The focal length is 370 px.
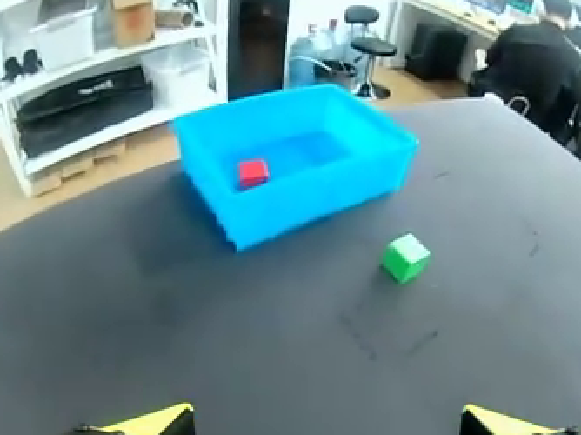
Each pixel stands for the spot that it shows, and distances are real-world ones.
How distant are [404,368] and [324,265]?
0.121 metres

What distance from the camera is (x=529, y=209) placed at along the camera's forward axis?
1.445 feet

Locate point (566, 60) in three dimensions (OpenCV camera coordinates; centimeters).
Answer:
(127.4, -83.7, 128.0)

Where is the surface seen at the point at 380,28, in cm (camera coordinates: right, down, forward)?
(62.5, -145.0, 244.9)

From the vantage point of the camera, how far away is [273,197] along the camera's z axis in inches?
12.68

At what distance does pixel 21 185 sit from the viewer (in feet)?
4.772

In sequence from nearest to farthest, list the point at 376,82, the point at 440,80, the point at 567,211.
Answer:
the point at 567,211 < the point at 376,82 < the point at 440,80

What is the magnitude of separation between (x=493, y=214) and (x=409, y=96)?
2.242 meters

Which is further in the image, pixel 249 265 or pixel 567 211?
pixel 567 211

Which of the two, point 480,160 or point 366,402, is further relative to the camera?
point 480,160

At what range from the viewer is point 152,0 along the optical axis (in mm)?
1267

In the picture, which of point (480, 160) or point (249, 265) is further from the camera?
point (480, 160)

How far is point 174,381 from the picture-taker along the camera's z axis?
0.816ft

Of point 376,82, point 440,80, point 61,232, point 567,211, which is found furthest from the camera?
point 440,80

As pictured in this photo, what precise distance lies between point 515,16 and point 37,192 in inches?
137.22

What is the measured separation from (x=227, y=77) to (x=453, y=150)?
1646 mm

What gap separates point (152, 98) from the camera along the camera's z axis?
1.748m

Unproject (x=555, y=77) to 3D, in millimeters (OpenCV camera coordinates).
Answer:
(1237, -748, 1342)

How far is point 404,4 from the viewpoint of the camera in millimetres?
2371

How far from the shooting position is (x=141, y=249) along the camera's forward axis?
0.344 m

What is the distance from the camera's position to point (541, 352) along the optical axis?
0.275 m

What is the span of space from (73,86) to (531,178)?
192.3 centimetres

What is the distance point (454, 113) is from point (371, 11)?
1931mm
